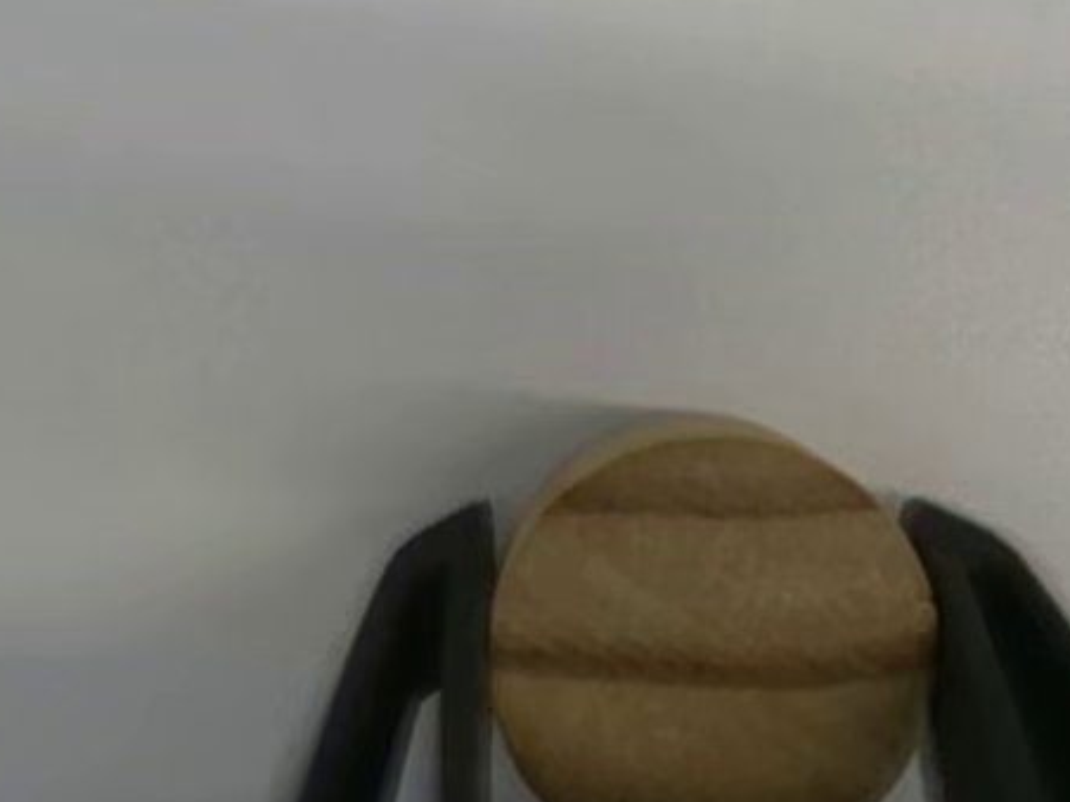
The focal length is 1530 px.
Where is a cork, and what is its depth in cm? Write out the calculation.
Position in the image: (716, 592)
Endpoints: (491, 643), (931, 643)
Span in pixels = 931 - 491 = 440 px
Actual span ≈ 3.0 cm
Distance = focal length * actual span / span in pixels = 1530 * 3.0 / 440 = 10.4 cm
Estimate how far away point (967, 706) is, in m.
0.099
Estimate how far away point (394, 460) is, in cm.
12.6
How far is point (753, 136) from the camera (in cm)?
11.8
